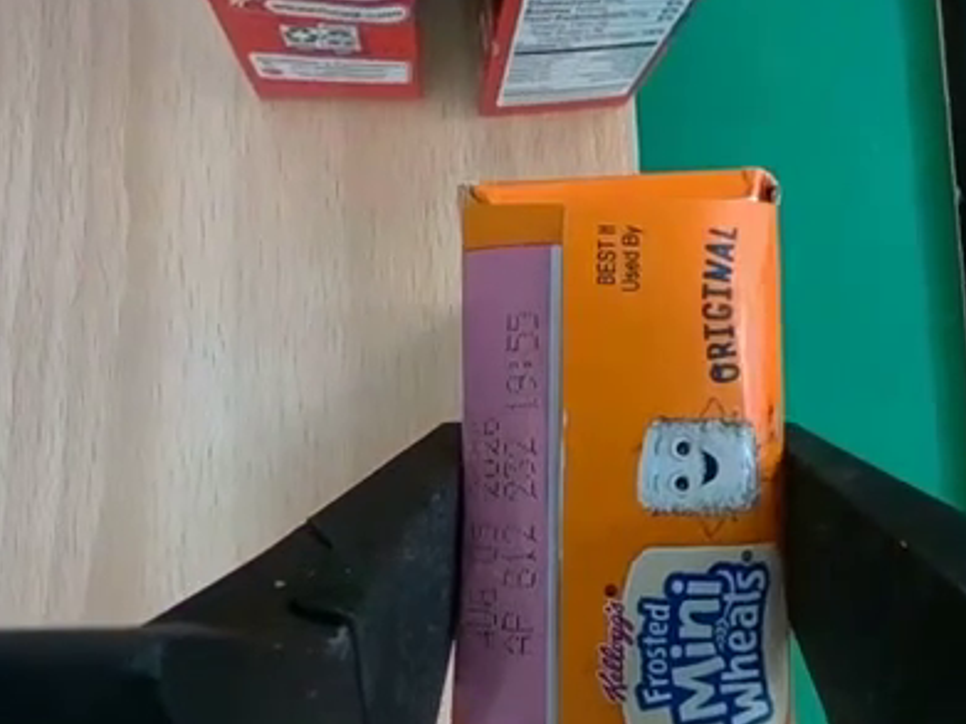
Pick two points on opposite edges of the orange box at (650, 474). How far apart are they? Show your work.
Actual size ~ 3.7 cm
Edge pixels: (463, 474), (781, 474)
Apparent size = 781 - 463 = 318 px
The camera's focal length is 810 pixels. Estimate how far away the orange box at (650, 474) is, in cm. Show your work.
Depth = focal length * actual size / apparent size = 810 * 3.7 / 318 = 9.4 cm
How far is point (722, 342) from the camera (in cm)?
9.2
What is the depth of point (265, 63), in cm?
18.1
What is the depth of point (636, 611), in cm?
9.0
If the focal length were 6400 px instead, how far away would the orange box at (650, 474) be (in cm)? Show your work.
Depth = focal length * actual size / apparent size = 6400 * 3.7 / 318 = 74.5 cm
